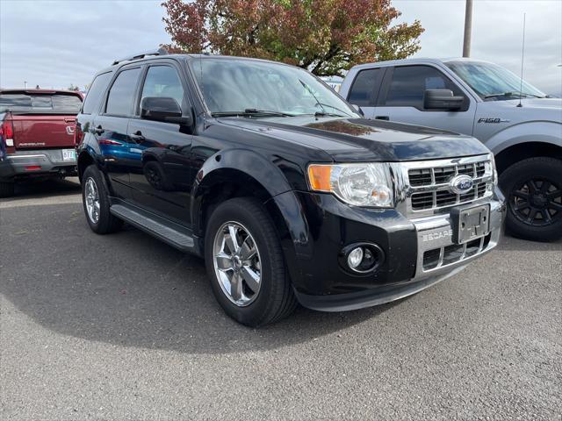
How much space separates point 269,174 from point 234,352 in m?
1.09

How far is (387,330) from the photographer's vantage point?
2939 millimetres

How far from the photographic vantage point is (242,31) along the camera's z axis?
1416 centimetres

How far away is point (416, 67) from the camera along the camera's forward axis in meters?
5.63

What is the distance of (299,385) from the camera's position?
7.79 feet

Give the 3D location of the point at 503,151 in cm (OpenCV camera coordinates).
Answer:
(245, -65, 495)

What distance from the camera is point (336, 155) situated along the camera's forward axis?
8.19 feet

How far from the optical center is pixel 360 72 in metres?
6.28

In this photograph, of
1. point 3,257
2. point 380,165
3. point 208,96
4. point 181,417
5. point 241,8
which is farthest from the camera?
point 241,8

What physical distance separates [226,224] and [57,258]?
7.88 ft

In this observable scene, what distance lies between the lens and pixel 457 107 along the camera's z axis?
196 inches

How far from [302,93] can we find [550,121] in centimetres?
260

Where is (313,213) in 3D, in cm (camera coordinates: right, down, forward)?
(17, 2, 245)

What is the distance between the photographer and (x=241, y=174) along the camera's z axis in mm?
2840

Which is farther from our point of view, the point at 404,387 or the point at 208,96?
the point at 208,96

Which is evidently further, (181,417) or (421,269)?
(421,269)

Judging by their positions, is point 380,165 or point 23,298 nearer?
point 380,165

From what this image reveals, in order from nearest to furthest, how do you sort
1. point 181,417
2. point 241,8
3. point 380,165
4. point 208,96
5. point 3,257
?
point 181,417, point 380,165, point 208,96, point 3,257, point 241,8

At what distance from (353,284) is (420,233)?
470 millimetres

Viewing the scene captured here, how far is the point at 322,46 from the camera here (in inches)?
531

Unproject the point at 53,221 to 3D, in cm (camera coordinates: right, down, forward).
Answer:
(-304, 15, 601)

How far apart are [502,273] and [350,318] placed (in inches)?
66.3

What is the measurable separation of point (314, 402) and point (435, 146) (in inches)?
65.2
